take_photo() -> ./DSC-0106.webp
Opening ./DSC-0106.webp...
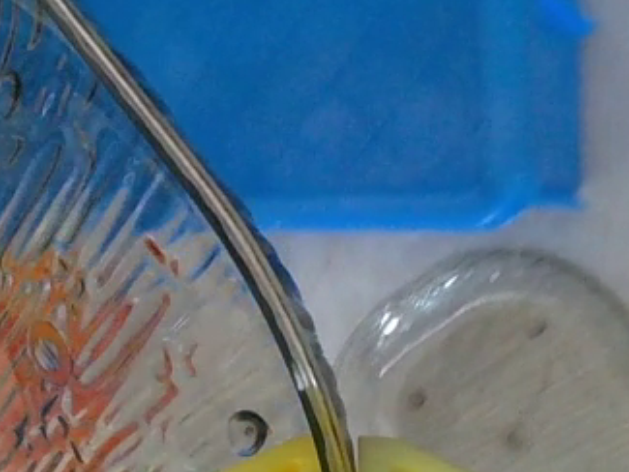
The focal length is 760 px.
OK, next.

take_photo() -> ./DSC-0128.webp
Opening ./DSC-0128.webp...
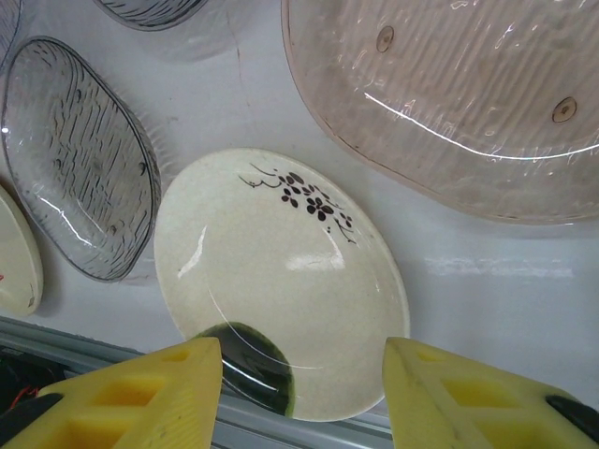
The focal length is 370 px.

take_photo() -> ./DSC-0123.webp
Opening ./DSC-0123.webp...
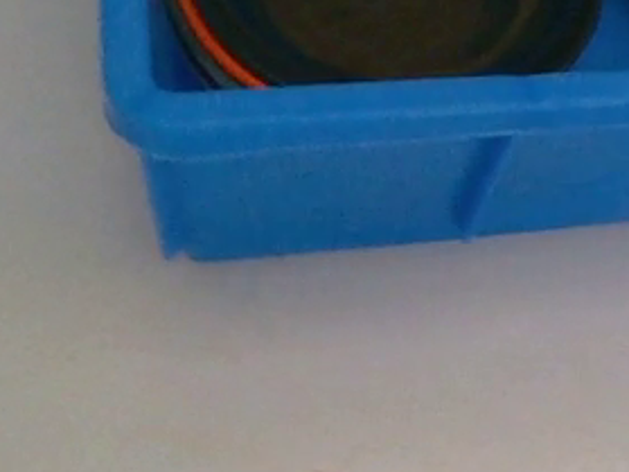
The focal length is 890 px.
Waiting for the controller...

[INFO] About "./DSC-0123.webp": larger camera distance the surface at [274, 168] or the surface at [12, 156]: The surface at [12, 156].
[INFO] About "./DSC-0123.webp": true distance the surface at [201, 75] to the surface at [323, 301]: 85 mm.
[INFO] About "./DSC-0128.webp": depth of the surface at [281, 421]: 236 mm.
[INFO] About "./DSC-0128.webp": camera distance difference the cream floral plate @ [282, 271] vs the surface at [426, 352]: 118 mm.
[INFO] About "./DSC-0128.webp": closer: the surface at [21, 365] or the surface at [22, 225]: The surface at [22, 225].
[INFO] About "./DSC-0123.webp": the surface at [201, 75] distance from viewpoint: 303 mm.
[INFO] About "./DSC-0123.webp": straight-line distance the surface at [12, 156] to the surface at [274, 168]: 119 mm.
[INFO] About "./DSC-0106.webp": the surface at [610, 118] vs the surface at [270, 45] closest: The surface at [610, 118].
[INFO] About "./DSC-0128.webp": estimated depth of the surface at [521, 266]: 140 mm.
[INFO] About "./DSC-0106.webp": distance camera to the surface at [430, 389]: 321 mm.
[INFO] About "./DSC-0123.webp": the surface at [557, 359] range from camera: 295 mm.
